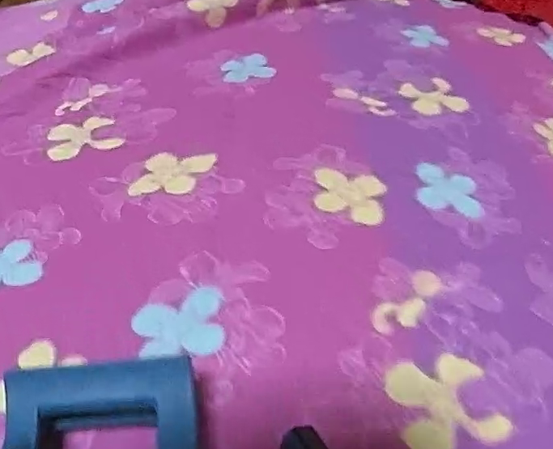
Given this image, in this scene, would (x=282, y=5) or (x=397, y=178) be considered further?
(x=282, y=5)

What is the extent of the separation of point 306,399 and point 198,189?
0.12m

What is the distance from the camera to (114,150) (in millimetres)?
260

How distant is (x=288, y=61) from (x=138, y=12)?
14.7 centimetres

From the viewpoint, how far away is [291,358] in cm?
17.5

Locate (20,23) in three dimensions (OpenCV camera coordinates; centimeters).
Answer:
(-22.3, -20.1, 39.6)

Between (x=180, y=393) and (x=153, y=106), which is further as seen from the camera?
(x=153, y=106)

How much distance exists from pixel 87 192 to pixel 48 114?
0.09m

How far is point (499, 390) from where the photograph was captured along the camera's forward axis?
16.8 cm

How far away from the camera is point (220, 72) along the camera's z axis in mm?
316

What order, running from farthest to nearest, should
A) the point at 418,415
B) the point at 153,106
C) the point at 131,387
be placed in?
the point at 153,106 → the point at 418,415 → the point at 131,387

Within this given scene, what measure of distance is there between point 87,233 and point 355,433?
0.15 m

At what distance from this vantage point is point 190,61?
1.071 ft

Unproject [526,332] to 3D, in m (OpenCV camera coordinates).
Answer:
(0.108, 0.038, 0.186)

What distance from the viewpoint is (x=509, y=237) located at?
221 mm

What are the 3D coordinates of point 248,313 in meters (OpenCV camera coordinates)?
(-0.011, 0.034, 0.188)

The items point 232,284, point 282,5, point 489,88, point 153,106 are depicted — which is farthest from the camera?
point 282,5

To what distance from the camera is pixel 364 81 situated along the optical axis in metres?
0.31

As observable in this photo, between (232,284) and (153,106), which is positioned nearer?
(232,284)

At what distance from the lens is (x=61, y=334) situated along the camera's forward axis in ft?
0.58

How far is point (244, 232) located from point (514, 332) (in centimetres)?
12.5

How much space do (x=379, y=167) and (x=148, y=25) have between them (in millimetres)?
193

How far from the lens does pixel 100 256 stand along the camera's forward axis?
0.678ft
